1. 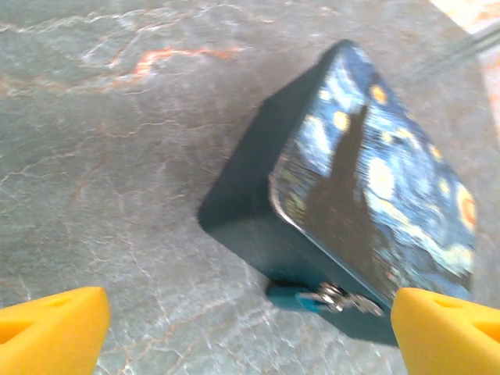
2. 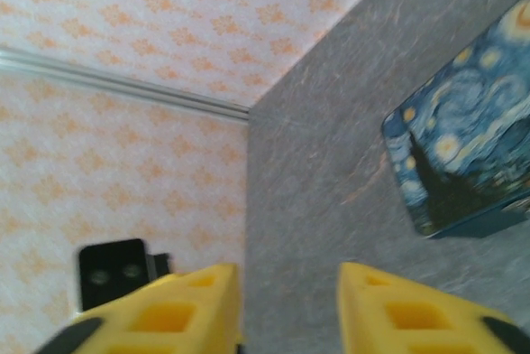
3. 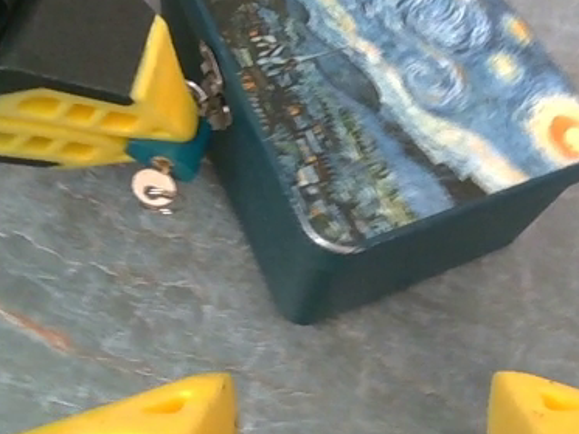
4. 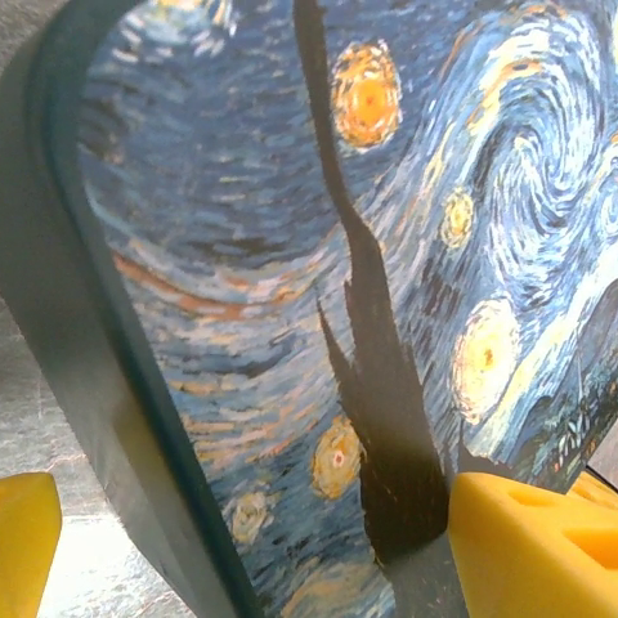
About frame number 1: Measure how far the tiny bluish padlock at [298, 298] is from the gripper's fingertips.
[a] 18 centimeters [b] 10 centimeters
b
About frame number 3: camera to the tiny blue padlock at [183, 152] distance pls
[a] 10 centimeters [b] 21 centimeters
b
